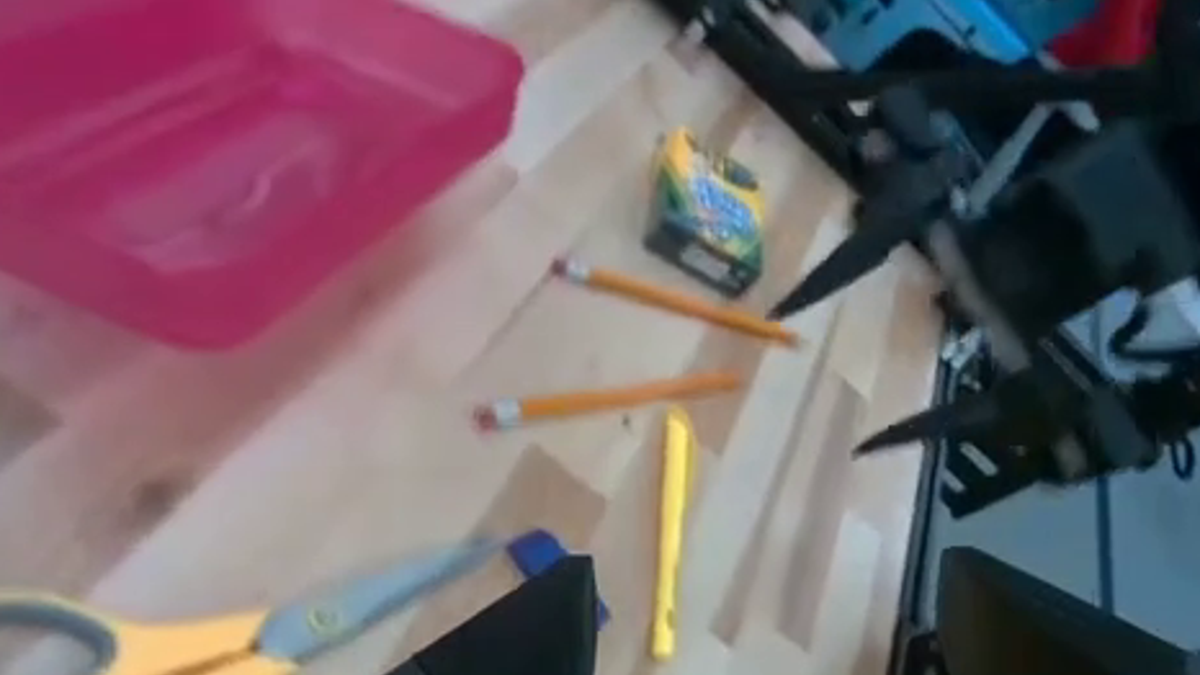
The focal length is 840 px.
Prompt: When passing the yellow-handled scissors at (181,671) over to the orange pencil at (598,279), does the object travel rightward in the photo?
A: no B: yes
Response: B

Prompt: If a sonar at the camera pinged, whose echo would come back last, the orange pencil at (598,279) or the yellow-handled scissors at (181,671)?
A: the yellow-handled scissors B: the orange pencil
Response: B

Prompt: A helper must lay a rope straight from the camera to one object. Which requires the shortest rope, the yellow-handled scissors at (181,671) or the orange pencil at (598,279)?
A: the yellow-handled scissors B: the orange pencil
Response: A

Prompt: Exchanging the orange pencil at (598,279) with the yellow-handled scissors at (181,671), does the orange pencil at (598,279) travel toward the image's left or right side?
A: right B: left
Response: B

